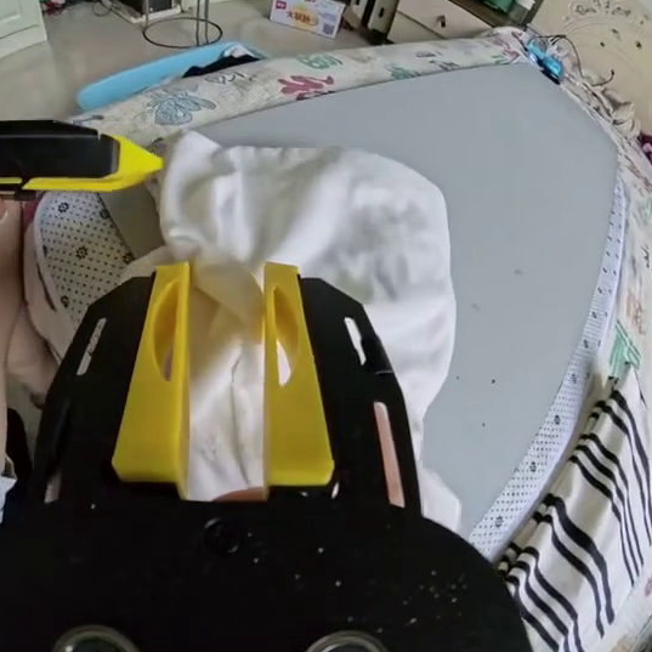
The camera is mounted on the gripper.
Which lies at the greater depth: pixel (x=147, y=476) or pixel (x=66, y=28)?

Looks like pixel (x=66, y=28).

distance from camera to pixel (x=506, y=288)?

Pixel (x=506, y=288) sits about 41.3 centimetres away.

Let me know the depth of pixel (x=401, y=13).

Looks like 150.8 centimetres.

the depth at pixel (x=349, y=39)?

Roughly 175.8 centimetres.

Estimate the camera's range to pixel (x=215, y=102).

I'd say 36.9 centimetres.

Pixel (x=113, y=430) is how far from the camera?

6.0 centimetres.

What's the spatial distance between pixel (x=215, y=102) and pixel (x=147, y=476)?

Approximately 46.1 centimetres.

